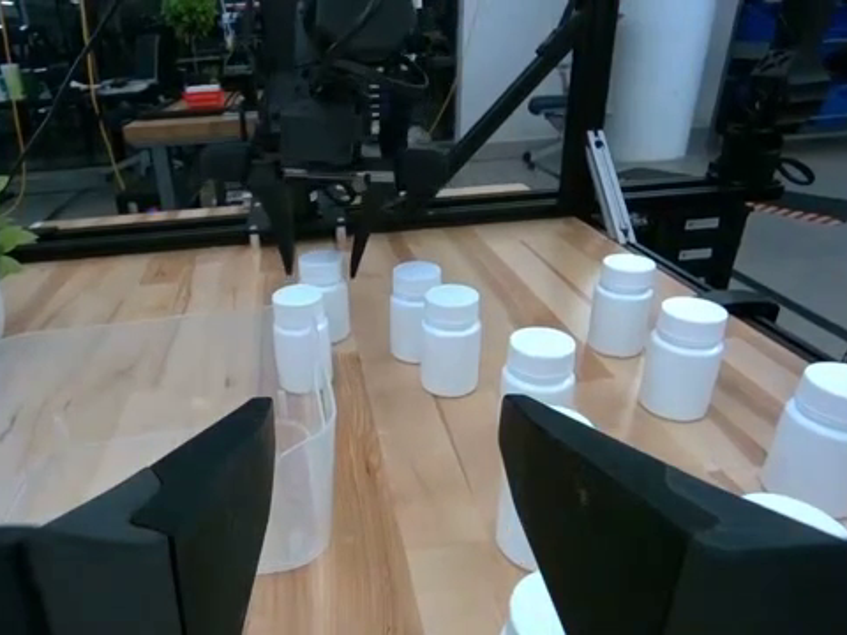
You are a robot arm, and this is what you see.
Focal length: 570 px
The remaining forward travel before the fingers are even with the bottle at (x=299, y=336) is 27 cm.
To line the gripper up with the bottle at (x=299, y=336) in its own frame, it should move 4 cm left and 9 cm down.
